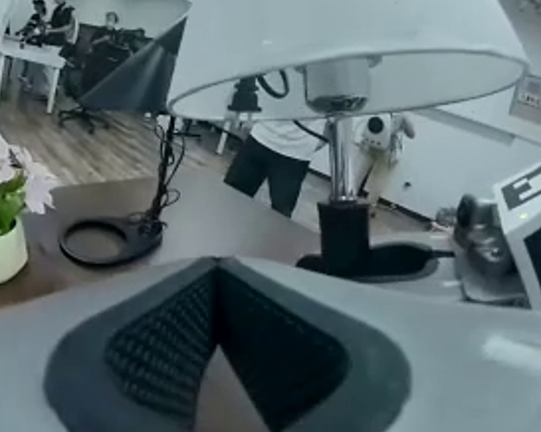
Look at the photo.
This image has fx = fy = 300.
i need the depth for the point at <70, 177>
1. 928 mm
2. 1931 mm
2.
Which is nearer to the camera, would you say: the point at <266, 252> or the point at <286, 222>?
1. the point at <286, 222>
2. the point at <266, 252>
2.
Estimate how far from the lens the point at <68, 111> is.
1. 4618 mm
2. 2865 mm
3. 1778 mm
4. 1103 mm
2.
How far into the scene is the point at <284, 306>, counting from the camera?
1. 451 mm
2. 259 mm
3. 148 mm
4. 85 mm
4.
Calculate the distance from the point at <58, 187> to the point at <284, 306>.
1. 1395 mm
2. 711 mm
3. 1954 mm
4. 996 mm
2.
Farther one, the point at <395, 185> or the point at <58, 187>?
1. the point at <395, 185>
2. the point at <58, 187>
1.
